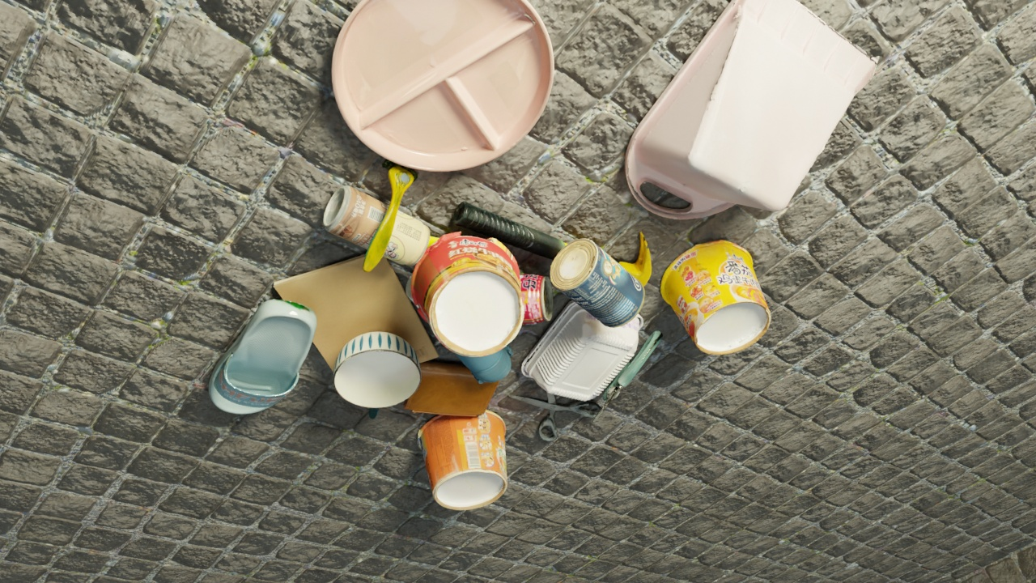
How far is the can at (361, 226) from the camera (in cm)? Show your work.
Edge pixels: (327, 203), (426, 248)
Physical size parallel to the image plane: about 12.9 cm
Apparent size = sqrt((426 - 327)^2 + (248 - 203)^2) = 109 px
Focal length: about 740 px
Distance from the camera = focal length * physical size / apparent size = 740 * 12.9 / 109 = 87.6 cm
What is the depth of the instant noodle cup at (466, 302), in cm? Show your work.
Edge pixels: (467, 235), (467, 356)
Physical size parallel to the image plane: about 14.4 cm
Apparent size = 356 - 235 = 121 px
Distance from the camera = focal length * physical size / apparent size = 740 * 14.4 / 121 = 88.1 cm
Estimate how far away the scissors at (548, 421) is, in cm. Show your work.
Edge pixels: (509, 397), (602, 408)
Physical size parallel to the image plane: about 15.7 cm
Apparent size = sqrt((602 - 509)^2 + (408 - 397)^2) = 94 px
Distance from the camera = focal length * physical size / apparent size = 740 * 15.7 / 94 = 123.6 cm
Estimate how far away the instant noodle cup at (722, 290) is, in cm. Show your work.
Edge pixels: (687, 249), (753, 343)
Physical size parallel to the image plane: about 16.2 cm
Apparent size = sqrt((753 - 687)^2 + (343 - 249)^2) = 115 px
Distance from the camera = focal length * physical size / apparent size = 740 * 16.2 / 115 = 104.2 cm
